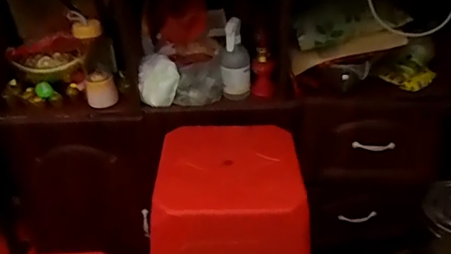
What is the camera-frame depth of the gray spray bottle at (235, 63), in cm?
102.1
